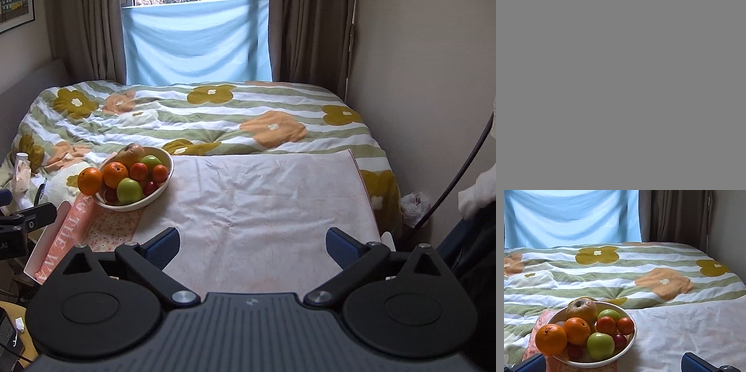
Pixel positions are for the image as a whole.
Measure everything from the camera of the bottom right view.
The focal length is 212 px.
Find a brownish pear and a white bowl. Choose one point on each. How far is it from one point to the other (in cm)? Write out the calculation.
Brownish pear: pixel (581, 309), depth ≈ 44.4 cm
White bowl: pixel (627, 347), depth ≈ 39.6 cm
Difference across the image ≈ 11.8 cm
Depth difference = 44.4 - 39.6 = 4.8 cm
Total distance = √(difference across the image² + depth difference²) = √(11.8² + 4.8²) = 12.7 cm
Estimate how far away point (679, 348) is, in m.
0.436
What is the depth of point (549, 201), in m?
1.459
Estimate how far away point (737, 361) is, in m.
0.393
